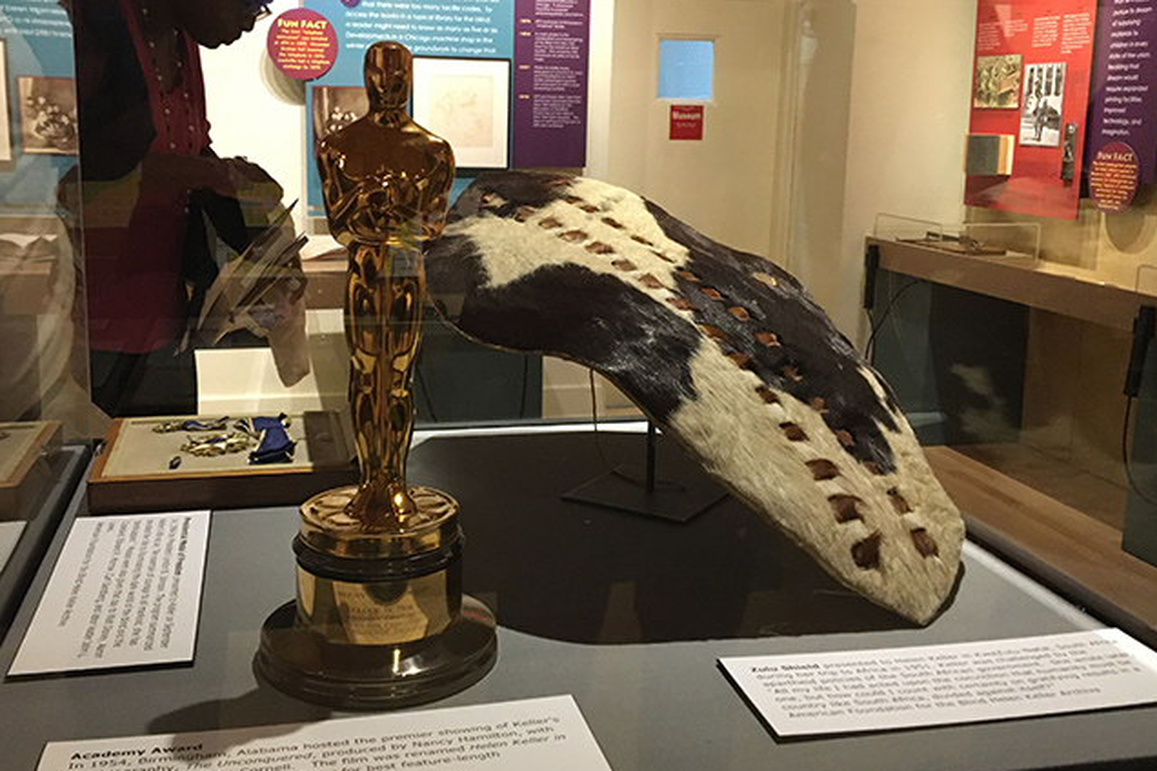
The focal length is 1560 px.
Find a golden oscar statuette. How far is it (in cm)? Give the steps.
Location: (381, 522)
Edge pixels: (375, 702), (392, 42)
Apparent span = sqrt((392 - 375)^2 + (702 - 42)^2) = 660 px
Physical span ≈ 34.8 cm
Distance from the camera = focal length * physical span / apparent span = 1560 * 34.8 / 660 = 82.3 cm
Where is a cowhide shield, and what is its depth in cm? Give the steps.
Location: (710, 368)
Edge pixels: (466, 190), (957, 553)
Apparent span = sqrt((957 - 466)^2 + (553 - 190)^2) = 611 px
Physical span ≈ 35.7 cm
Distance from the camera = focal length * physical span / apparent span = 1560 * 35.7 / 611 = 91.1 cm
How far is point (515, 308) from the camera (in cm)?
88.8
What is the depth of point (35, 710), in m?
0.792
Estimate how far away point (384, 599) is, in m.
0.816
